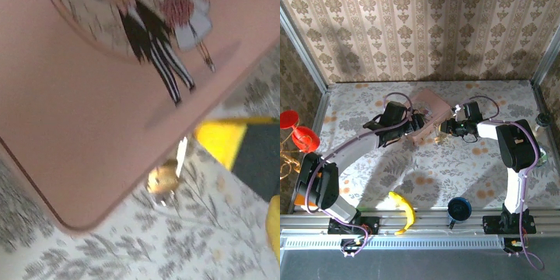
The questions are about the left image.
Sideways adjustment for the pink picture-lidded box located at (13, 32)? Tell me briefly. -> About 46 millimeters left.
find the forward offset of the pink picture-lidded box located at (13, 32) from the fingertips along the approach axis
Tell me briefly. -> The pink picture-lidded box located at (13, 32): 68 millimeters.
